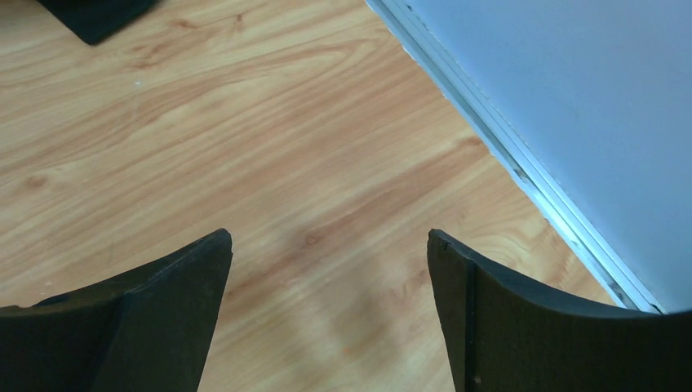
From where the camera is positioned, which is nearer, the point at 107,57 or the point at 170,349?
the point at 170,349

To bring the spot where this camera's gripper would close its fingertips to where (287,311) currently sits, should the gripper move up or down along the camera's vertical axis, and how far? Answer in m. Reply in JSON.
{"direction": "down", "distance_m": 0.046}

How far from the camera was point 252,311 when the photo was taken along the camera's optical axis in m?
0.193

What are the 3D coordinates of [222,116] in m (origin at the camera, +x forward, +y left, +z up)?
(0.232, 0.080, 0.051)

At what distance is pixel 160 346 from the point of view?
0.300ft

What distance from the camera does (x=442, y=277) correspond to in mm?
128

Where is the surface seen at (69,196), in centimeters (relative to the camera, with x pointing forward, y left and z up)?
(19.8, 15.6, -0.1)

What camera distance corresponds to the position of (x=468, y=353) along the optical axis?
10.2 cm

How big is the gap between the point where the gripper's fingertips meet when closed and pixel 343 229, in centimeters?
6.9

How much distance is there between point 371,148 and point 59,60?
0.213 metres

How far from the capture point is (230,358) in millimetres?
183

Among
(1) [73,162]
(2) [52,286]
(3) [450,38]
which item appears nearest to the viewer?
(2) [52,286]

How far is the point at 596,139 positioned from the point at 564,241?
3.77 inches

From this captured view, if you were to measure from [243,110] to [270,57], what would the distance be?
4.9 centimetres

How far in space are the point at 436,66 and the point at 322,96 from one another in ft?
0.466

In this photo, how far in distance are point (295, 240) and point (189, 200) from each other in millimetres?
67

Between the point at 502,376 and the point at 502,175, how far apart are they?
7.69 inches

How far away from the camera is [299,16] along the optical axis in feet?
0.895

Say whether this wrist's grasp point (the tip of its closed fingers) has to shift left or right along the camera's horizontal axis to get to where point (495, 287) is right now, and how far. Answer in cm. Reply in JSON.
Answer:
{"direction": "right", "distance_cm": 4.3}

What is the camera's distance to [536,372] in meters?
0.067

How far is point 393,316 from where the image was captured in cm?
20.4

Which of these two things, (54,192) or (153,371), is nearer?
(153,371)

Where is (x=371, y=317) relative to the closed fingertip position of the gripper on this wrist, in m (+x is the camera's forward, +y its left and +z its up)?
(0.053, -0.023, -0.051)

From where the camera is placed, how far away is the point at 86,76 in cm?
22.6

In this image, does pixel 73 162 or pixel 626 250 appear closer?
pixel 73 162

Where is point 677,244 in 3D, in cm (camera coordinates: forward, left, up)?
(26.4, -25.4, -3.8)

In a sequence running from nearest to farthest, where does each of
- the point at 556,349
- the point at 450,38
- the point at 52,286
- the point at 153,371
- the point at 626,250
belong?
the point at 556,349 → the point at 153,371 → the point at 52,286 → the point at 626,250 → the point at 450,38
